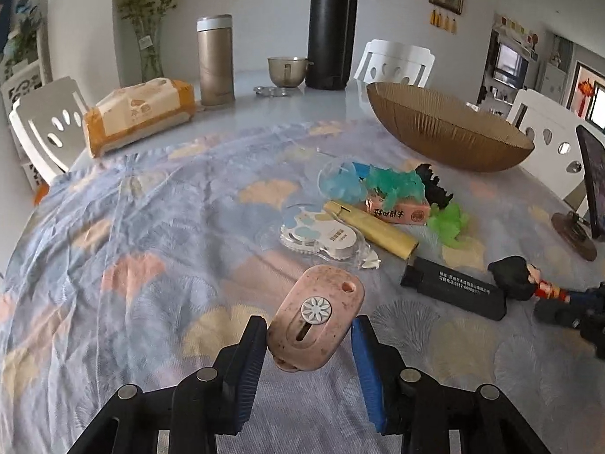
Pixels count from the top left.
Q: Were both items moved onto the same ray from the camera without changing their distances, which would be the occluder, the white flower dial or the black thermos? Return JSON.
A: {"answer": "the white flower dial"}
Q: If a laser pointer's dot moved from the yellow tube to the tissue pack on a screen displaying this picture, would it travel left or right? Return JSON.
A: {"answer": "left"}
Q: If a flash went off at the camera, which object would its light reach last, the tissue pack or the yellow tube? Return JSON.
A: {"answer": "the tissue pack"}
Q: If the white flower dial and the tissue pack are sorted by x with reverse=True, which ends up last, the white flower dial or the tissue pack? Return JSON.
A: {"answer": "the tissue pack"}
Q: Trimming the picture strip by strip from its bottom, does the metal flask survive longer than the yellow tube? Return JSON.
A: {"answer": "yes"}
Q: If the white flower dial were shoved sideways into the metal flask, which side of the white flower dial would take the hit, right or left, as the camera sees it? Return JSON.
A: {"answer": "left"}
